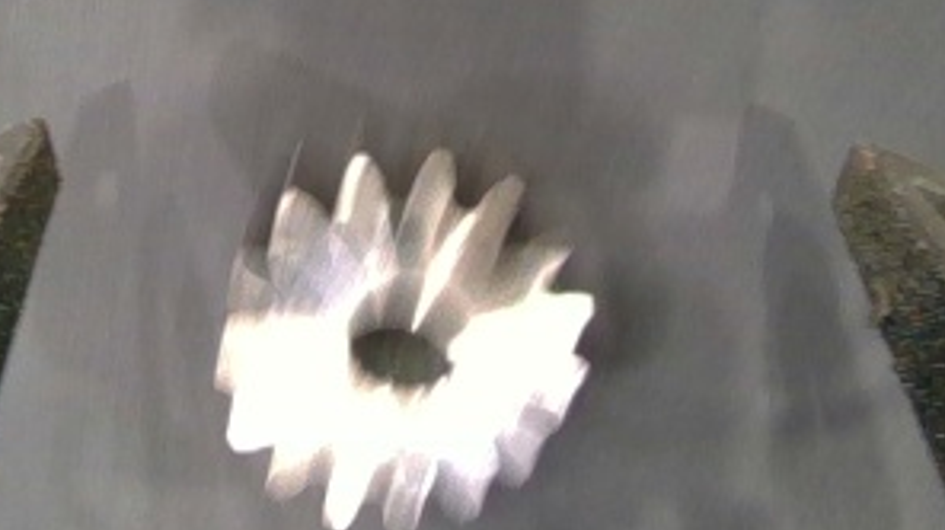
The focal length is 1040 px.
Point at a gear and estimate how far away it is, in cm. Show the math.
Pixel: (407, 276)
Edge pixels: (229, 323), (578, 360)
Apparent size = sqrt((578 - 229)^2 + (360 - 323)^2) = 351 px
Real size: about 5.8 cm
Depth = focal length * real size / apparent size = 1040 * 5.8 / 351 = 17.2 cm
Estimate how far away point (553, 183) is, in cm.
16.5
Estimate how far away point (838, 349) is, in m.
0.173
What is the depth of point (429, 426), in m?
0.173
